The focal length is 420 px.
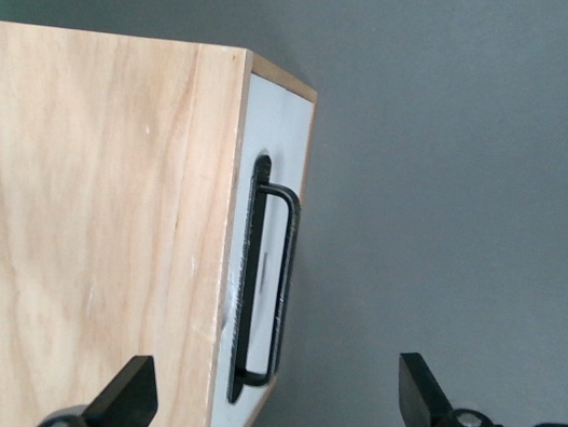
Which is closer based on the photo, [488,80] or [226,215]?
[226,215]

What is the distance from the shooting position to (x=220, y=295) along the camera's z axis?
0.917 feet

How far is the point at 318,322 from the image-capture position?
49.1 cm

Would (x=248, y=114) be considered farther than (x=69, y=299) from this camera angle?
No

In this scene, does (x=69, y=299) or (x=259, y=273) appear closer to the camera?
(x=69, y=299)

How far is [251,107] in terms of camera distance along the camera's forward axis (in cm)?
27.3

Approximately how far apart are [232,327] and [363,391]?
9.98 inches

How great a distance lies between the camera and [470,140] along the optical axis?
41.5 centimetres

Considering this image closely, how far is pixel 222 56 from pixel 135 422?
0.201 metres

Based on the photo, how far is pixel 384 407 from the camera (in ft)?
1.583

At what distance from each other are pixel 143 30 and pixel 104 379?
385 mm

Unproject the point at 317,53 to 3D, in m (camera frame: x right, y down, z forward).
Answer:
(0.036, -0.170, 0.446)

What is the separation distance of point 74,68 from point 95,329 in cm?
18.3

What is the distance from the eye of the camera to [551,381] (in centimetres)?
42.4

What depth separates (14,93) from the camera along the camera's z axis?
0.300 meters

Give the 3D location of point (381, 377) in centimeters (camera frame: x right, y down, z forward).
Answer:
(11.4, 19.3, 47.8)

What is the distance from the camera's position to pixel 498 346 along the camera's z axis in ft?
1.426
